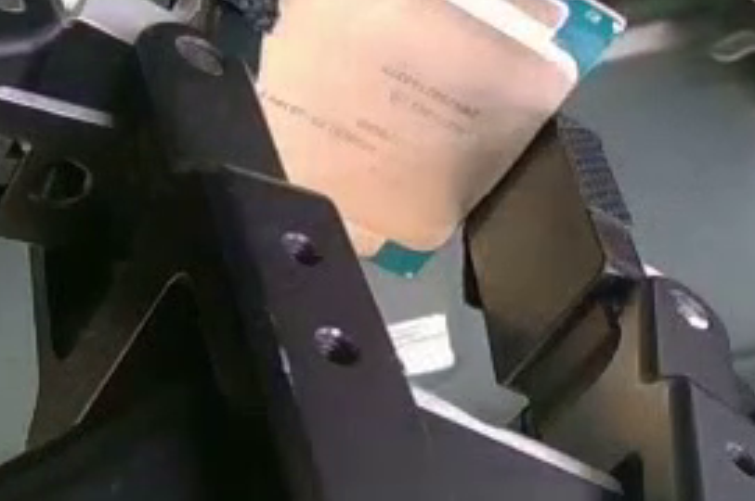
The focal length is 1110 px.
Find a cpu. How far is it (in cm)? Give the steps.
Pixel: (410, 84)
Opposite edges: (276, 5), (519, 153)
Size in pixels = √((519 − 276)² + (153 − 5)²) = 285 px
Physical size ≈ 3.8 cm
Distance from the camera = focal length × physical size / size in pixels = 1110 × 3.8 / 285 = 14.8 cm
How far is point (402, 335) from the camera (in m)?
0.24
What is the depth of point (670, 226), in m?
0.26
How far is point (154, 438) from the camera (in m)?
0.07
